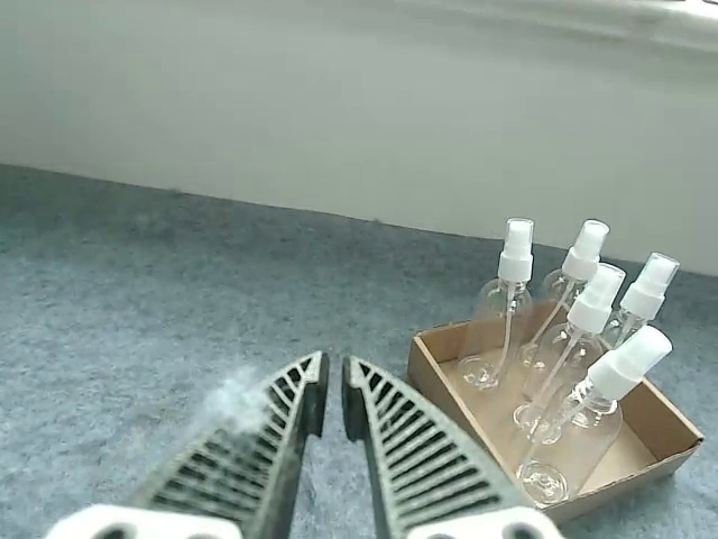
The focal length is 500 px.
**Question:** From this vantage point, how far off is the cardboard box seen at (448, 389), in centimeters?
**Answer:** 35.6

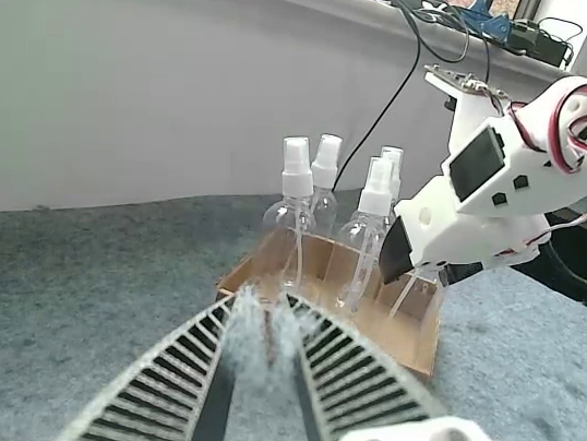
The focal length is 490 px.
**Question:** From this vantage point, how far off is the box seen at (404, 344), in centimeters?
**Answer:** 41.1

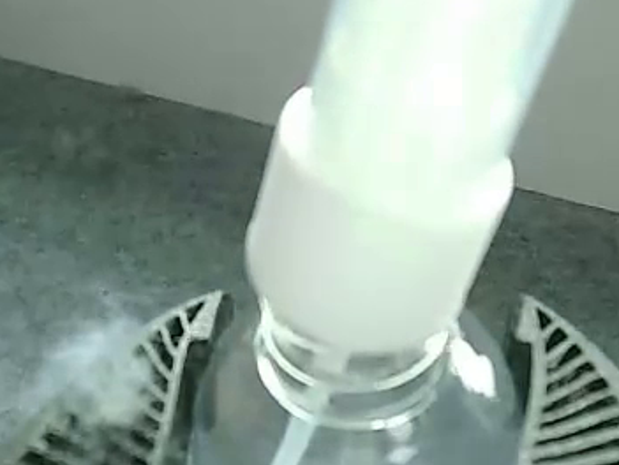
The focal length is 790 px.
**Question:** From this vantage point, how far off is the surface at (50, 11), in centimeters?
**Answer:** 51.9

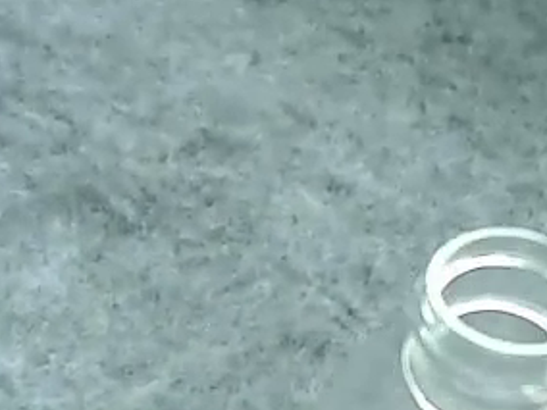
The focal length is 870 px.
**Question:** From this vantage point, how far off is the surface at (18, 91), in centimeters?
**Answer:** 22.7

